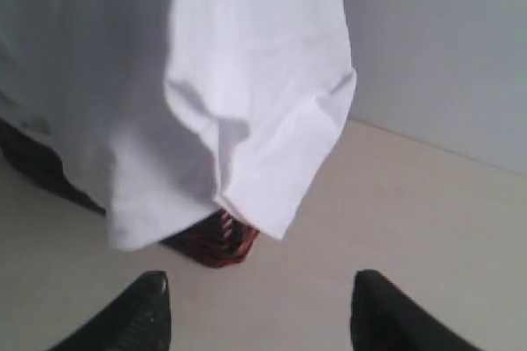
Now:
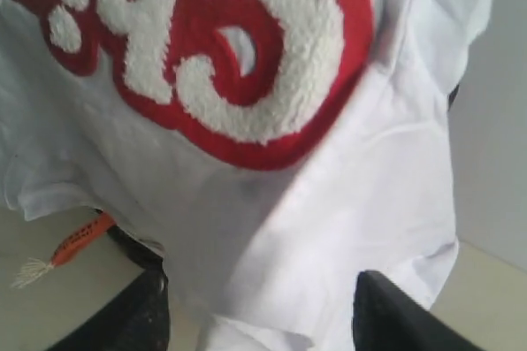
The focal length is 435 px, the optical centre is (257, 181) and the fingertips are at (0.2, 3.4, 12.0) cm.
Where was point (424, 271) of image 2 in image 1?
[328, 106]
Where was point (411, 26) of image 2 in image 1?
out of view
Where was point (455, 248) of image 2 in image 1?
[353, 80]
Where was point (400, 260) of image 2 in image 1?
[304, 95]
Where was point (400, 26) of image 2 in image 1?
out of view
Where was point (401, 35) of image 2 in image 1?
out of view
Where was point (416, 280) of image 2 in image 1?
[321, 114]
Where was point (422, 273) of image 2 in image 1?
[325, 108]
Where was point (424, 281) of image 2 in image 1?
[329, 115]
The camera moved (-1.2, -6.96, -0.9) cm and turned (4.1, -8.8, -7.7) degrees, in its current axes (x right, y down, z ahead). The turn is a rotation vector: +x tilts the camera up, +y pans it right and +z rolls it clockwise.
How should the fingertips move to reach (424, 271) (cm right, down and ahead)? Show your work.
Match in image 1: (328, 106)
Lens distortion: small
With the camera's turn undone = (328, 106) rotated by (-4.1, 8.8, 7.7) degrees = (406, 150)
Shift in y = 150 - 271 = -121 px
Pixels from centre = 150 - 181 = -31 px
Depth = (focal length × move down - pixels from centre × move ahead) / shift = (435 × (-6.96) - (-31) × (-0.9)) / (-121) = (-3027.6 - 27.9) / (-121) = -3055.5 / (-121) = 25.3 cm
Right of the camera = (x - centre x) × depth / focal length = (424 - 257) × 25.3 / 435 = 9.7 cm
Down from the camera = (y - centre y) × depth / focal length = (271 - 181) × 25.3 / 435 = 5.2 cm
From the fingertips = (right, down, depth) - fingertips = (9.7, 5.2, 25.3) - (0.2, 3.4, 12.0) = (9.5, 1.8, 13.3) cm
Would closing now pinch that exact spot? no
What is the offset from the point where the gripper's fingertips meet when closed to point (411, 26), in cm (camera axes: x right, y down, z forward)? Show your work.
Match in image 1: out of view, so can't triangulate
Estimated depth ≈ 14.6 cm
Right of the camera = (x - centre x) × depth / focal length = (411 - 257) × 14.6 / 435 = 5.2 cm
Down from the camera = (y - centre y) × depth / focal length = (26 - 181) × 14.6 / 435 = -5.2 cm
From the fingertips = (right, down, depth) - fingertips = (5.2, -5.2, 14.6) - (0.2, 3.4, 12.0) = (5.0, -8.6, 2.6) cm
Would closing now pinch that exact spot? no
